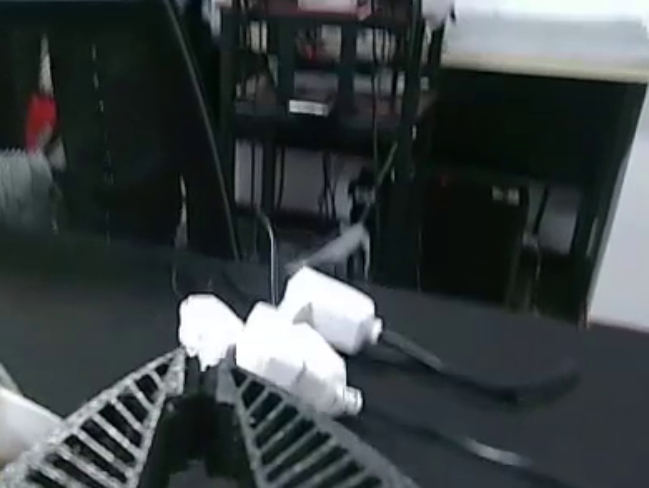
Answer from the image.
Along the viewing direction, how far away is the spot at x=104, y=20, in m?
Answer:
That's 0.54 m.
Find the distance between the spot at x=470, y=287 and the spot at x=94, y=317. Report lengths in m.
Answer:
Looks like 1.23 m.
How far is the spot at x=556, y=180 from where the picture was taken, in m?
Answer:
Roughly 1.53 m.
I want to know how far the spot at x=438, y=333 is from the spot at x=433, y=253. Report lengths in m.
Answer:
About 1.12 m, straight-line.
depth of the spot at x=470, y=287 relative to the spot at x=438, y=333, how much more
Report lengths in m.
Answer:
It's 1.14 m deeper.
